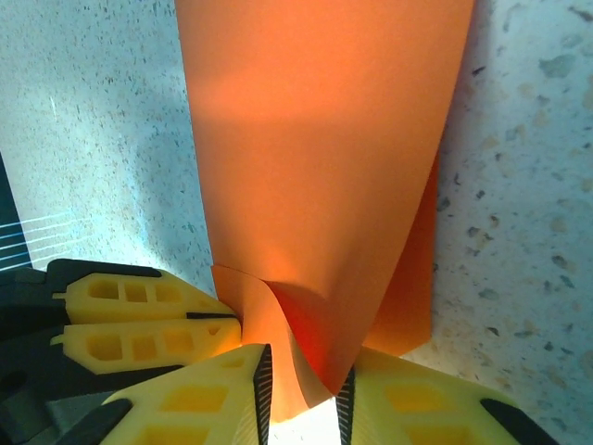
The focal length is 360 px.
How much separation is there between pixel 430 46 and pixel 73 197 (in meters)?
0.304

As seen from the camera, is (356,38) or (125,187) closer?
(356,38)

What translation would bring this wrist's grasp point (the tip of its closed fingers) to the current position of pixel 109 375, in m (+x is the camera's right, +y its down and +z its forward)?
(-0.055, 0.008, 0.009)

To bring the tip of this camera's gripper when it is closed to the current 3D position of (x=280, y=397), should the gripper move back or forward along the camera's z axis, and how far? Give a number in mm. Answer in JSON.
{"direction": "forward", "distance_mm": 41}

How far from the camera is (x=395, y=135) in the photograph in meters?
0.079

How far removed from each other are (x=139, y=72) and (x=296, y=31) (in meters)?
0.098

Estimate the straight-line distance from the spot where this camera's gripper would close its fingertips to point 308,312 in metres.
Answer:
0.021

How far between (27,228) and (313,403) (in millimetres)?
578

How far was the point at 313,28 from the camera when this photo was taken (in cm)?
8.7

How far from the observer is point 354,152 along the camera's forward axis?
0.087m

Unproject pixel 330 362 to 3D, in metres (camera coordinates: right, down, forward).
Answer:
(0.009, 0.037, 0.098)

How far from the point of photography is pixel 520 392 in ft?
0.247

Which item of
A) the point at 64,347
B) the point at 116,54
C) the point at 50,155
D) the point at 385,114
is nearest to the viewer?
the point at 385,114

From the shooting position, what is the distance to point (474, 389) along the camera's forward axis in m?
0.065

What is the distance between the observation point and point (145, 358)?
113 mm

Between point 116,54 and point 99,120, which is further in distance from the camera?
point 99,120

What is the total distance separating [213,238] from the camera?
5.77 inches

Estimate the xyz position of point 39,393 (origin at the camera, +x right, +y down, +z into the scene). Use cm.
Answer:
(-6.6, 4.3, 9.2)

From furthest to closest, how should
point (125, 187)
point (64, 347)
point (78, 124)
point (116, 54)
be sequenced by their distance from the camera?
point (78, 124) → point (125, 187) → point (116, 54) → point (64, 347)

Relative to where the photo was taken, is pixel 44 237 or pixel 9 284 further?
pixel 44 237

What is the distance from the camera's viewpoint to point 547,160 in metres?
0.062

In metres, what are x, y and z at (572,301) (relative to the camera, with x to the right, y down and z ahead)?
(0.049, 0.014, 0.064)

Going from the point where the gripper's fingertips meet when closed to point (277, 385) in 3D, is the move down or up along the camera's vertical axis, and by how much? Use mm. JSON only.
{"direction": "down", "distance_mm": 24}

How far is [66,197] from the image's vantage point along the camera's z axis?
30.9 centimetres

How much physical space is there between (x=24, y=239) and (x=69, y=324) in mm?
617

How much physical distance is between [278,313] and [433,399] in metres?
0.067
